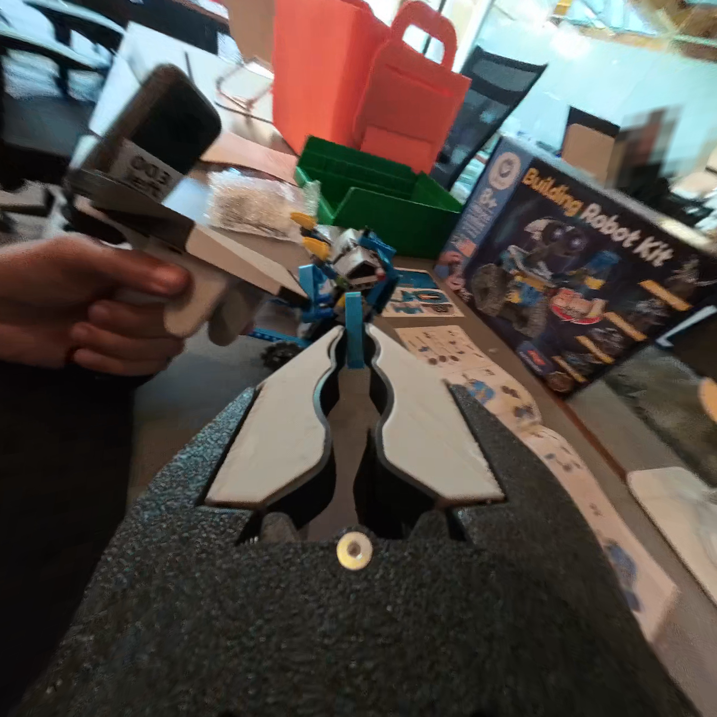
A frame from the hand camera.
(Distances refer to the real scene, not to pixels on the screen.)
Operator: Work out how far pixel x=617, y=466 is from pixel x=633, y=270.
Robot: 243mm
Operator: Work out how far pixel x=98, y=25 is from pixel x=233, y=528.
Robot: 1554mm
Operator: Work out how far pixel x=350, y=345 is from pixel x=507, y=524.
Robot: 102mm
Operator: am i right that pixel x=350, y=345 is further from camera than pixel x=98, y=25
Return a boolean.
Robot: False
Operator: distance camera pixel x=617, y=466
Robot: 386mm
